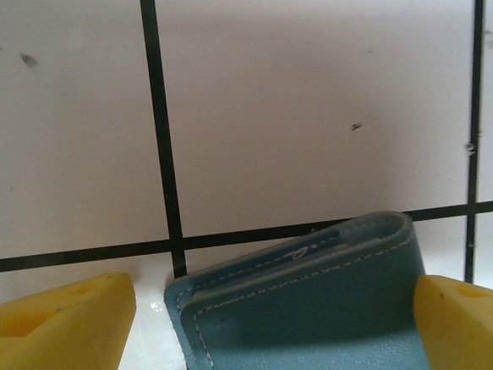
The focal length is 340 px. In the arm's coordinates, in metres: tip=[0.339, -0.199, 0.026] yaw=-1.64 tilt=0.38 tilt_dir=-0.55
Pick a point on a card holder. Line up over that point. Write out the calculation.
Card holder: at (313, 303)
Spot straight below the gripper: (274, 290)
Gap right in the image: about 0.009 m
Gap up in the image: about 0.000 m
Image right, in the arm's axes = (cos(yaw), sin(yaw)) = (cos(-1.64), sin(-1.64)) = (-0.069, -0.998)
Image up, in the arm's axes = (-sin(yaw), cos(yaw)) = (0.998, -0.069)
Move = gap right * image right + gap up * image up = 0.009 * (-0.069, -0.998) + 0.000 * (0.998, -0.069) = (-0.001, -0.009) m
New position = tip + move = (0.339, -0.199) + (-0.001, -0.009) = (0.338, -0.208) m
Length of the move = sqrt((-0.001)^2 + (-0.009)^2) = 0.009 m
Already lined up (within 0.02 m)? 0.009 < 0.02, so yes
